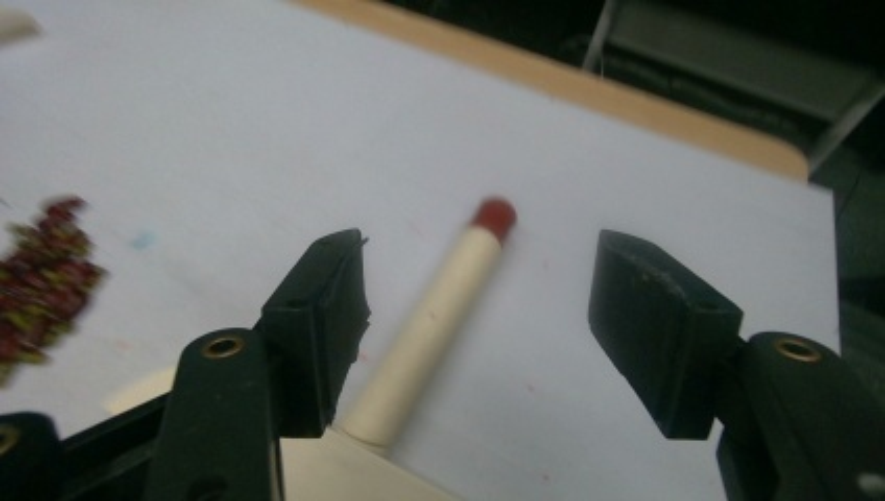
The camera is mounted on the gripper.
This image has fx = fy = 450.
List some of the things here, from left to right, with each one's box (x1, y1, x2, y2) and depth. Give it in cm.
dark red flower cluster: [0, 196, 104, 384], 20.4 cm
red tipped cream stick: [336, 198, 516, 455], 18.2 cm

